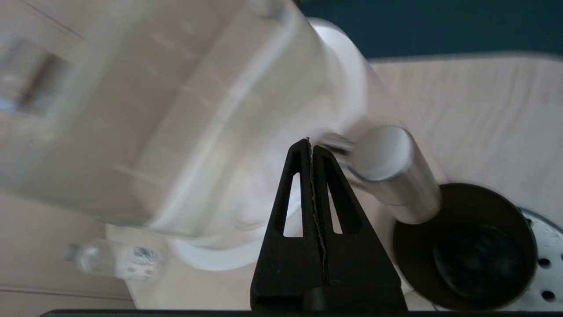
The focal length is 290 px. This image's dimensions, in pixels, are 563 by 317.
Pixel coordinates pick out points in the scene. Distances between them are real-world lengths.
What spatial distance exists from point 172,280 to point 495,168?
0.601m

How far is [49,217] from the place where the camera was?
927 mm

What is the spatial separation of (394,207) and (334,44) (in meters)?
0.125

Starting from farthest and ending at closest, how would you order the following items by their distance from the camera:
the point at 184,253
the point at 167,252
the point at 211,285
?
the point at 167,252 > the point at 211,285 > the point at 184,253

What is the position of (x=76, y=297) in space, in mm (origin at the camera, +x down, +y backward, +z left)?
(488, -1021, 740)

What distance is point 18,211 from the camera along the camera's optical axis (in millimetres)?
872

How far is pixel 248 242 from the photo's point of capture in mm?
172

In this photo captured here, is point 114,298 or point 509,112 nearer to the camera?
point 509,112

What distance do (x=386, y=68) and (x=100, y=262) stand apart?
650 millimetres

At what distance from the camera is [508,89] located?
1.097 feet

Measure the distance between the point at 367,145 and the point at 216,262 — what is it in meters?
0.124

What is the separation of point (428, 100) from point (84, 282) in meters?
1.234

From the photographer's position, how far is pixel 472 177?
12.49 inches

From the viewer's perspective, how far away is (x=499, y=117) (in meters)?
0.327

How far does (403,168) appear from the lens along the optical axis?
9.5 centimetres

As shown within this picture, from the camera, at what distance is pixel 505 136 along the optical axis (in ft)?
1.031

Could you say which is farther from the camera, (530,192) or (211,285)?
(211,285)

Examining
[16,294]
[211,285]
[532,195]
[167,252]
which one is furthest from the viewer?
[16,294]

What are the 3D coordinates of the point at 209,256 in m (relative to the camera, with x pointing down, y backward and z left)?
(0.061, -0.186, 0.047)

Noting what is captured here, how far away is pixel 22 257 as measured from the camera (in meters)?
0.895

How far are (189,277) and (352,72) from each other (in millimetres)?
539

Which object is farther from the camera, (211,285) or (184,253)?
(211,285)

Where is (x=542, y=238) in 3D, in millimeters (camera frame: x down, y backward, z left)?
(60, -225, -206)
